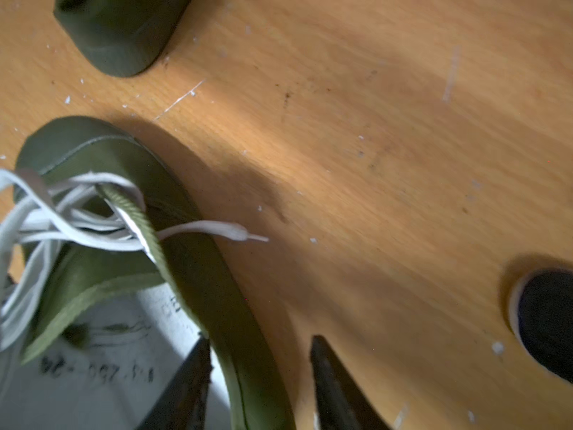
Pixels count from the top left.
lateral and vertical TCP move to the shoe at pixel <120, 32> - Left by 103 millimetres, then up by 121 millimetres
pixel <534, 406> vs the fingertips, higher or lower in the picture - Lower
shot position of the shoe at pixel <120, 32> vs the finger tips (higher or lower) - Higher
